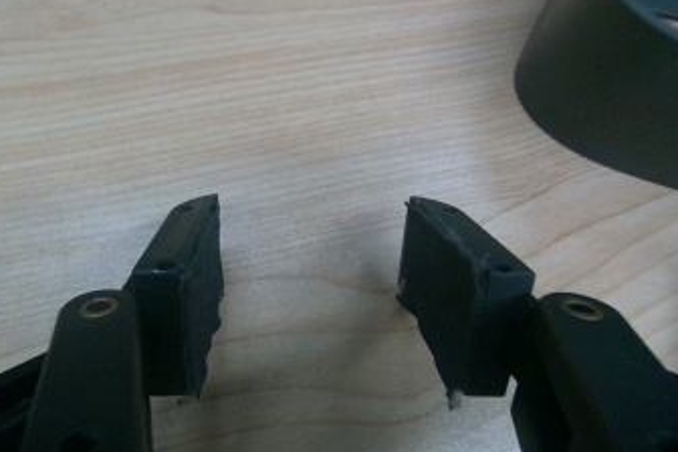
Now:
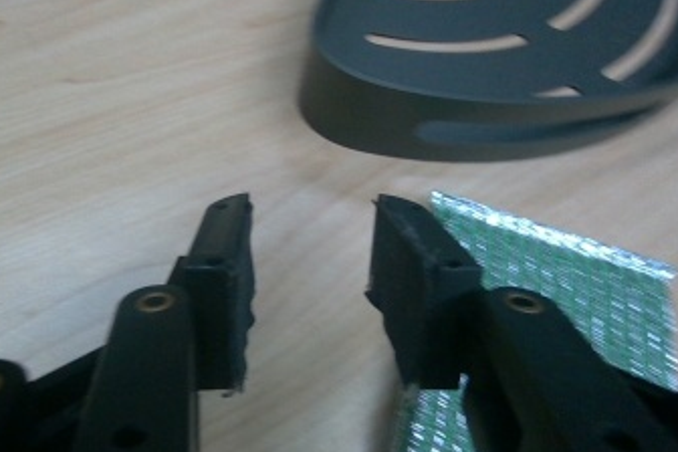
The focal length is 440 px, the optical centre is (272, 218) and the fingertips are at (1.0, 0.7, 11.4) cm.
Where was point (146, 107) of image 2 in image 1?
[306, 56]
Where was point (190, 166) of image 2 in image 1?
[355, 141]
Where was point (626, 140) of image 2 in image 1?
out of view
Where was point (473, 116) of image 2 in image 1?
out of view
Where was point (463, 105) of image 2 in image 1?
out of view
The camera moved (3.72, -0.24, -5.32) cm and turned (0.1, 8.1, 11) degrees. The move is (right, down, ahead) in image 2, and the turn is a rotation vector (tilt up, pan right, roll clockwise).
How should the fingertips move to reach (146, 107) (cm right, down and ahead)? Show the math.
Same point in image 1: (306, 56)
Lens distortion: small
With the camera's turn undone = (306, 56) rotated by (-0.1, -8.1, -11) degrees = (212, 59)
Shift in x = 212 − 146 = 66 px
Pixels from centre = 212 − 272 = -60 px
Depth = (focal length × move right − pixels from centre × move ahead) ÷ shift = (440 × 3.72 − (-60) × (-5.32)) ÷ 66 = (1636.8 − 319.2) ÷ 66 = 1317.6 ÷ 66 = 20.0 cm
Right of the camera = (x − centre x) × depth ÷ focal length = (146 − 272) × 20.0 ÷ 440 = -5.7 cm
Down from the camera = (y − centre y) × depth ÷ focal length = (107 − 218) × 20.0 ÷ 440 = -5.0 cm
Offset = (right, down, depth) − fingertips = (-5.7, -5.0, 20.0) − (1.0, 0.7, 11.4) = (-6.7, -5.7, 8.6) cm
Would the fingertips close on that exact spot? no
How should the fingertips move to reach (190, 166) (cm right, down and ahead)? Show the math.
Same point in image 1: (355, 141)
Lens distortion: small
With the camera's turn undone = (355, 141) rotated by (-0.1, -8.1, -11) degrees = (276, 135)
Shift in x = 276 − 190 = 86 px
Pixels from centre = 276 − 272 = 4 px
Depth = (focal length × move right − pixels from centre × move ahead) ÷ shift = (440 × 3.72 − 4 × (-5.32)) ÷ 86 = (1636.8 − (-21.28)) ÷ 86 = 1658.08 ÷ 86 = 19.3 cm
Right of the camera = (x − centre x) × depth ÷ focal length = (190 − 272) × 19.3 ÷ 440 = -3.6 cm
Down from the camera = (y − centre y) × depth ÷ focal length = (166 − 218) × 19.3 ÷ 440 = -2.3 cm
Offset = (right, down, depth) − fingertips = (-3.6, -2.3, 19.3) − (1.0, 0.7, 11.4) = (-4.6, -3.0, 7.9) cm
Would the fingertips close on that exact spot? no
